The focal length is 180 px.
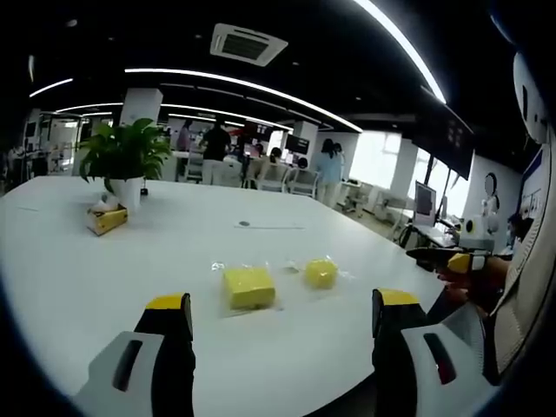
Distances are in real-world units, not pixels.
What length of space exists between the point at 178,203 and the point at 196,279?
47.7 centimetres

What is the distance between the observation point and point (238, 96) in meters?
4.870

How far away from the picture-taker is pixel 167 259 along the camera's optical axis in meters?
0.356

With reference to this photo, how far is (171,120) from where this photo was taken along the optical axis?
4.836 meters

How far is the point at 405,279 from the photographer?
0.483m

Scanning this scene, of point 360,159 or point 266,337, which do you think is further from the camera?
point 360,159

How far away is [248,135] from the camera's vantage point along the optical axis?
3.443 metres

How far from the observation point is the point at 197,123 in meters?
5.287

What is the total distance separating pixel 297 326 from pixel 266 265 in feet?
0.636

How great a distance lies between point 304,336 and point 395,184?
5.307 meters

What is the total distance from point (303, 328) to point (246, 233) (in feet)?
1.254

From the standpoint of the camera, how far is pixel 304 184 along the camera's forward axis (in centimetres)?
351.3

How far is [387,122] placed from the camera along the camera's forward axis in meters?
4.099

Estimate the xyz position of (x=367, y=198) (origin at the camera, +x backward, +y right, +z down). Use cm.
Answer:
(-463.0, 232.5, -27.2)

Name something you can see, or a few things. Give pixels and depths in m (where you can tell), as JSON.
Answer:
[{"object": "potted plant", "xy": [124, 160]}, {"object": "white tabletop", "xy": [103, 277]}, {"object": "small yellow box", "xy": [106, 219]}, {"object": "square block", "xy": [249, 287], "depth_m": 0.301}, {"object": "round block", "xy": [321, 272], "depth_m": 0.401}]

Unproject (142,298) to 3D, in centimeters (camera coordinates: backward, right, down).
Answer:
(-22.6, -24.7, 15.9)

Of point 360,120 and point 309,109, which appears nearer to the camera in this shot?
point 360,120

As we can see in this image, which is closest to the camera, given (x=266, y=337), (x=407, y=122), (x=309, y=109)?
(x=266, y=337)
